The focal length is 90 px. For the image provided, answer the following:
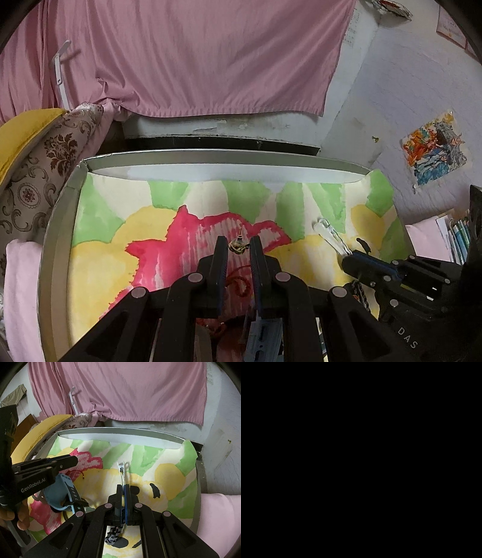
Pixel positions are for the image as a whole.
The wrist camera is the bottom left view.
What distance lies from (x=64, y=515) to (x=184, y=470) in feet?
0.675

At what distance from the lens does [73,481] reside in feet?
0.484

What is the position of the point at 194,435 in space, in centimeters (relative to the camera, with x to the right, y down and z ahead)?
(90.5, -35.2, 83.8)

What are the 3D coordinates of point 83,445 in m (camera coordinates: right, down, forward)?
(-0.088, -0.045, 0.203)

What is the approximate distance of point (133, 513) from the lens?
0.241ft

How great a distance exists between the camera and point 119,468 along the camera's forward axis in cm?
14.9

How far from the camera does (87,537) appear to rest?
4.1 centimetres

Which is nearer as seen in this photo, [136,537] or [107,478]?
[136,537]

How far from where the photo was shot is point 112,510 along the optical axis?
0.248 feet

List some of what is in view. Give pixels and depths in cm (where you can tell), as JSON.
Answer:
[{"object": "black hair clip", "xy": [114, 534], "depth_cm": 9.0}, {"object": "tray", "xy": [199, 476], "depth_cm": 9.3}, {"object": "clear hair clip", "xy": [122, 470]}, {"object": "blue watch", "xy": [64, 494], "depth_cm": 10.9}]

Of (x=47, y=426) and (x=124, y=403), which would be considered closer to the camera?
(x=47, y=426)

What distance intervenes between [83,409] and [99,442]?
1.173m

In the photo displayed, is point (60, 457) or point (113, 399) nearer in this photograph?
point (60, 457)

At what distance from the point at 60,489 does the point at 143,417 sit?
104.4 centimetres

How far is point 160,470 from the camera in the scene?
13.9 cm

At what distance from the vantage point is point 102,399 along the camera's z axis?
88.0cm

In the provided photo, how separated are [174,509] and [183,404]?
97.0 cm

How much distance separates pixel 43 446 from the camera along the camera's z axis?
0.635 ft
